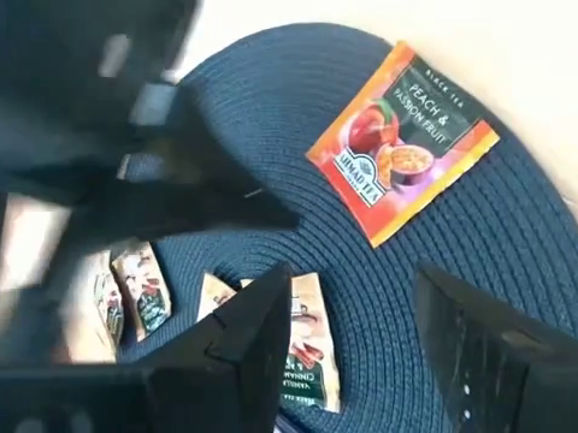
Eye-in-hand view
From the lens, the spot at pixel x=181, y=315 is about 31.2 cm away.
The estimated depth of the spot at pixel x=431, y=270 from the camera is 9.8 cm.
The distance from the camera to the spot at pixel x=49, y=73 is 11.4 cm.
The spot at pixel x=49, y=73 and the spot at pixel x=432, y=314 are 12.2 cm apart.
